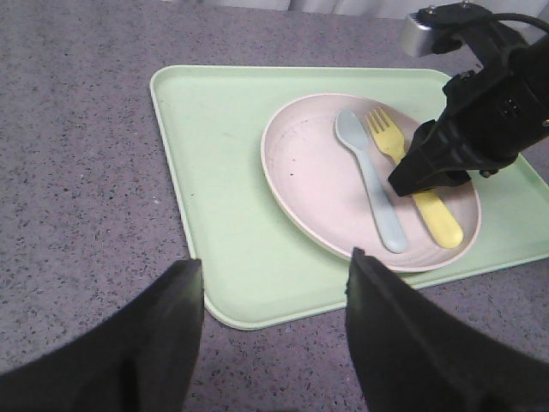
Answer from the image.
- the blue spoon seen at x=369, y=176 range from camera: 38.2 cm
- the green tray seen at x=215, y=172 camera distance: 35.3 cm
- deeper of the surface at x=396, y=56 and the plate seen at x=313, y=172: the surface at x=396, y=56
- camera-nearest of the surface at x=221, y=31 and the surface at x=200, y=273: the surface at x=200, y=273
